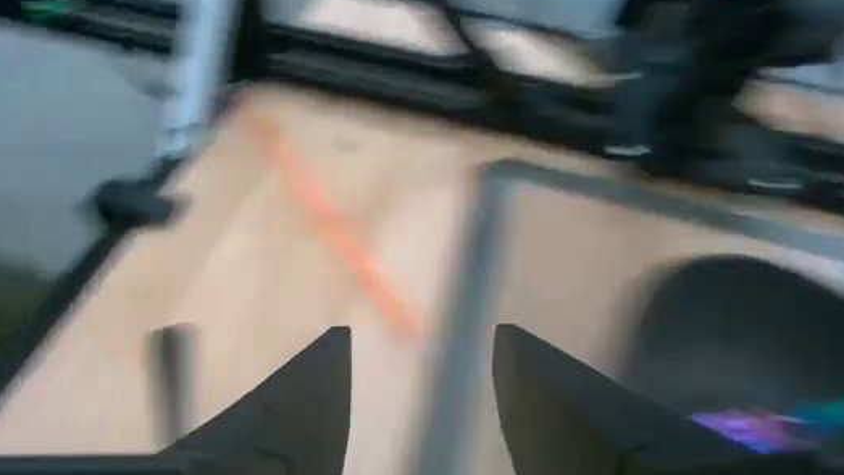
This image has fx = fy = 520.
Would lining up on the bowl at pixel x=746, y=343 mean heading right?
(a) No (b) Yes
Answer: (b) Yes
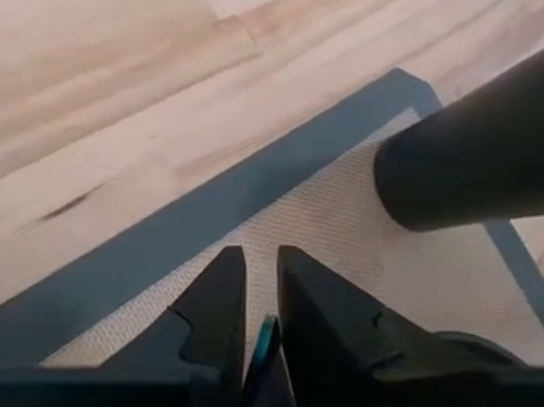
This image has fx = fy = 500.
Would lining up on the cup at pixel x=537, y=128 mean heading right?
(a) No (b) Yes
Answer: (b) Yes
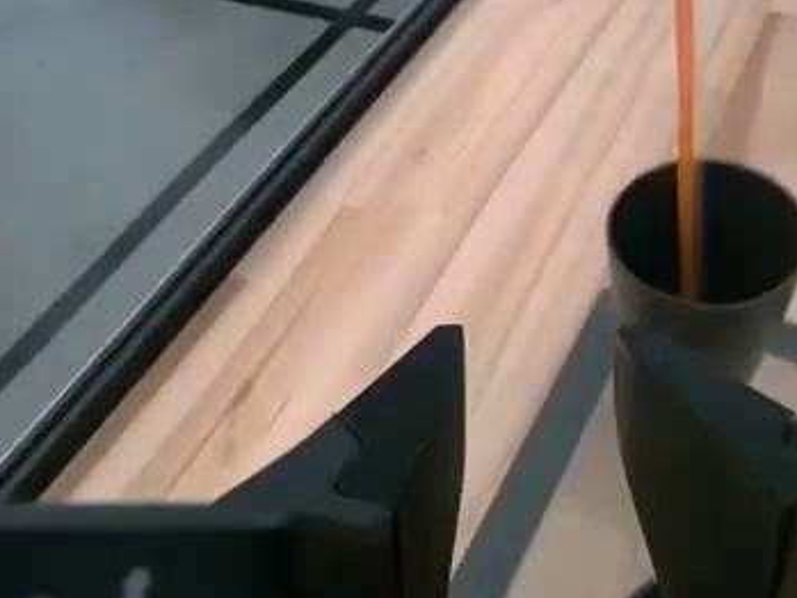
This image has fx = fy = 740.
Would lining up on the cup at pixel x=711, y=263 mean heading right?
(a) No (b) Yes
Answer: (b) Yes
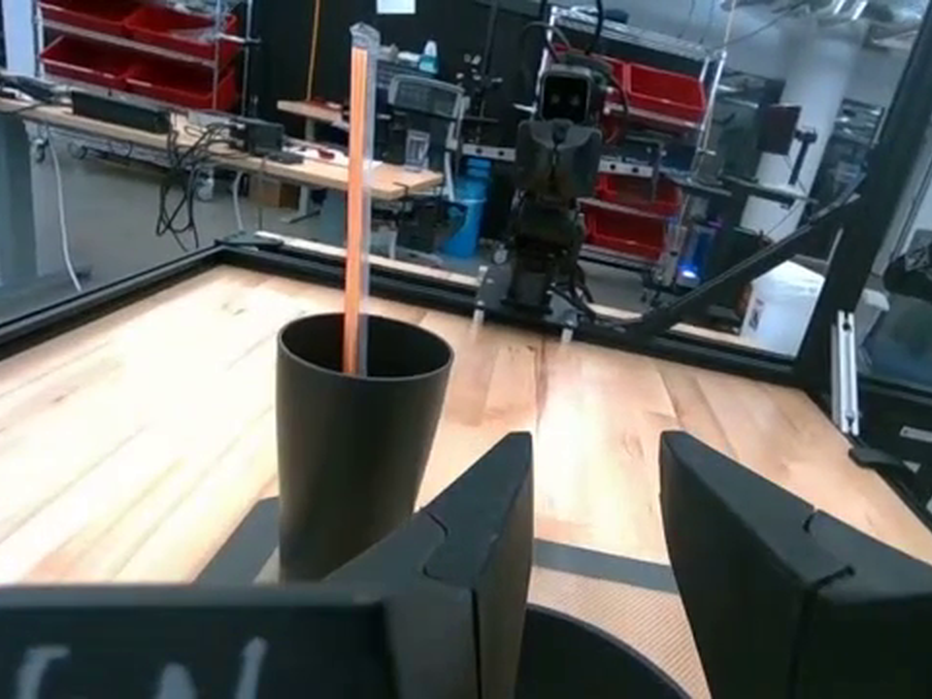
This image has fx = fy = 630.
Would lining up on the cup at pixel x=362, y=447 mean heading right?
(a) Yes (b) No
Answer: (b) No
